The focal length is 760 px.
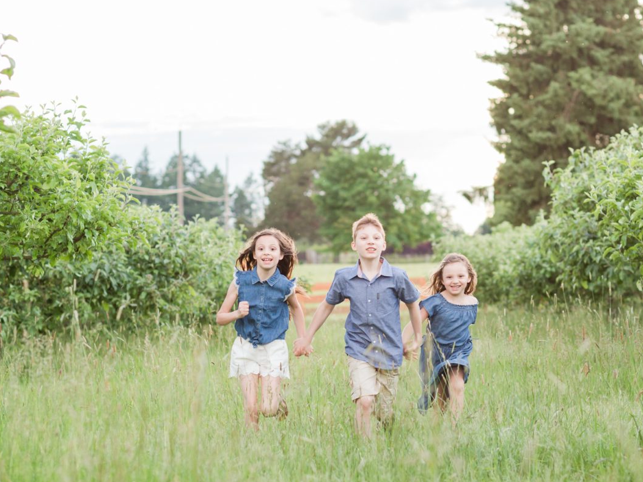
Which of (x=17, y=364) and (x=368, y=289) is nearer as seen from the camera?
(x=368, y=289)

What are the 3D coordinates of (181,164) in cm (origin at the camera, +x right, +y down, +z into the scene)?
(-874, -482, 4867)

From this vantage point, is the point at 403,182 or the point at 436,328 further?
the point at 403,182

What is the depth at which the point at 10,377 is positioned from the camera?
21.5 feet

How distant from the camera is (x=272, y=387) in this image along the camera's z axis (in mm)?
5565

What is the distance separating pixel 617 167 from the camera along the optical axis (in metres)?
9.60

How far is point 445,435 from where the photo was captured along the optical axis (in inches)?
175

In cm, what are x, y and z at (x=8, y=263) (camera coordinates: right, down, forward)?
(-327, 24, 829)

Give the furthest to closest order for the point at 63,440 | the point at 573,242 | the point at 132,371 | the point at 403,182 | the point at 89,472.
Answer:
the point at 403,182 → the point at 573,242 → the point at 132,371 → the point at 63,440 → the point at 89,472

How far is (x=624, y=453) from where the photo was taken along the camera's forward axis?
3993 mm

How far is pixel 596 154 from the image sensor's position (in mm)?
11156

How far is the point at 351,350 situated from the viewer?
5.26m

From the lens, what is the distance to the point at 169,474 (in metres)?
3.81

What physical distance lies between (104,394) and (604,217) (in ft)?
17.5

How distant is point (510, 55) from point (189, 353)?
2704cm

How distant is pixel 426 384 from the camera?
5515 millimetres

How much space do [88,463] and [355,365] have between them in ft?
7.47

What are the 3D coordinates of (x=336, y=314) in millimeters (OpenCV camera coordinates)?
(382, 1835, 18982)

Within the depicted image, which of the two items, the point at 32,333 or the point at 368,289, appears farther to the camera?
the point at 32,333

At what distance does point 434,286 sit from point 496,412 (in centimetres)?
107

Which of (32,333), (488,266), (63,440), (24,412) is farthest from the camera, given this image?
(488,266)

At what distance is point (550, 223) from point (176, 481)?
941cm

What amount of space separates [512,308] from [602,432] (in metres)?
10.1
